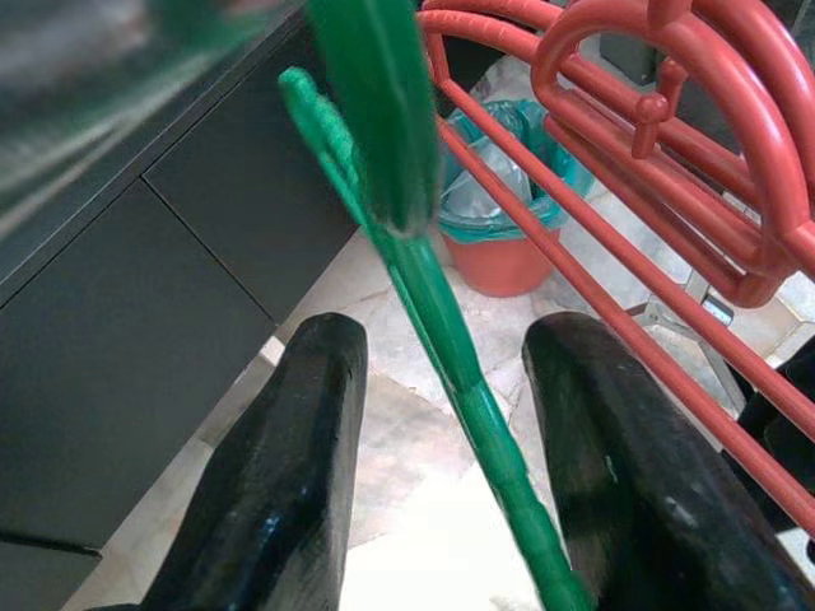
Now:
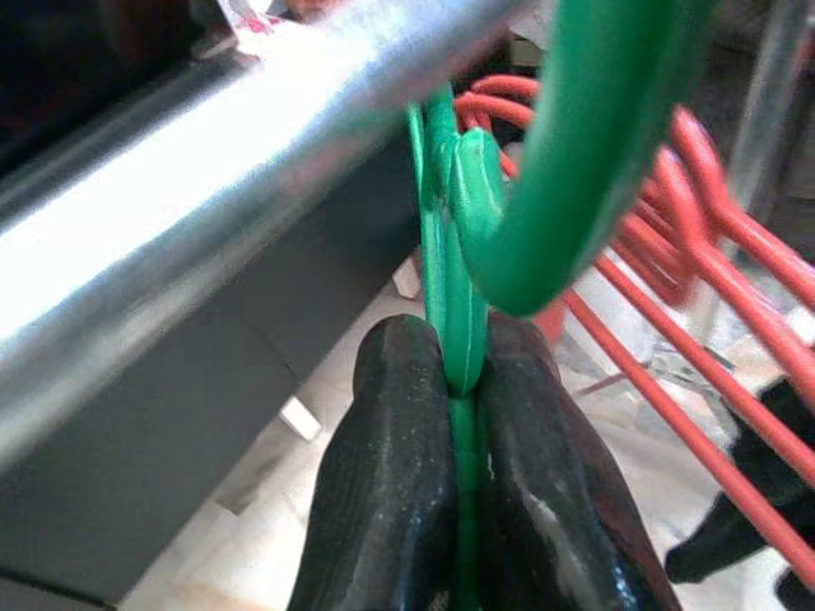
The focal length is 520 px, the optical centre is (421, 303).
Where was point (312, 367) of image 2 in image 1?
[290, 307]
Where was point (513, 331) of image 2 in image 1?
on the gripper
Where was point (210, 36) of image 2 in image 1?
out of view
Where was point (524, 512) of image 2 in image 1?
on the gripper
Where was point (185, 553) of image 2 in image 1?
[172, 489]
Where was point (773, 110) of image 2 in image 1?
out of view
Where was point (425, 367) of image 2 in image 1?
on the gripper
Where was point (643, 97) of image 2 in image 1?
on the gripper
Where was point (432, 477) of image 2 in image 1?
on the gripper
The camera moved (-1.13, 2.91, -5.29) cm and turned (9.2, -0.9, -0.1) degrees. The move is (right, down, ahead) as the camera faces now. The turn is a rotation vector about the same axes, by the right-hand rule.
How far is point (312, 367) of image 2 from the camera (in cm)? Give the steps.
Same point in image 1: (290, 307)
Lens distortion: small
With the camera's turn undone = (290, 307) rotated by (-9.2, 0.9, 0.1) degrees = (297, 391)
Parallax in y = 391 - 367 = 24 px
Pixels from centre = 391 - 303 = 88 px
Depth = (focal length · move down - pixels from centre · move ahead) / parallax = (520 · 2.91 - 88 · (-5.29)) / 24 = (1513.2 - (-465.52)) / 24 = 1978.72 / 24 = 82.4 cm
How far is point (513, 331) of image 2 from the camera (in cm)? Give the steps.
Same point in image 1: it moves with the camera, so can't triangulate
Depth ≈ 8.2 cm
